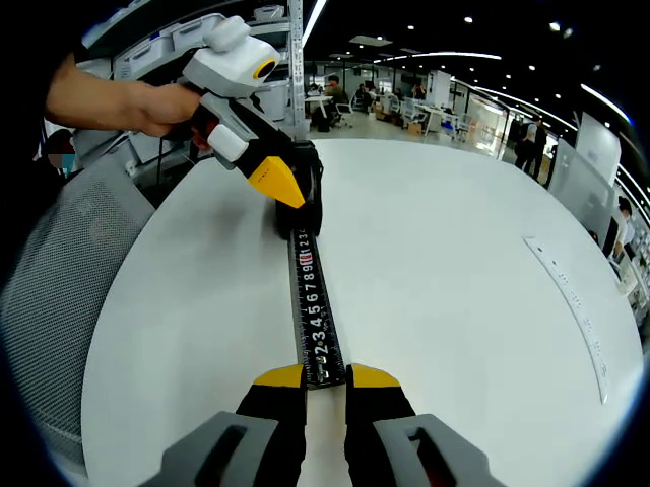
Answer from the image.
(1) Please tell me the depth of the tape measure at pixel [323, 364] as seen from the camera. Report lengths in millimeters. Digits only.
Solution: 109
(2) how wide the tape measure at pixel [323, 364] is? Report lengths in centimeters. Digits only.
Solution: 2.4
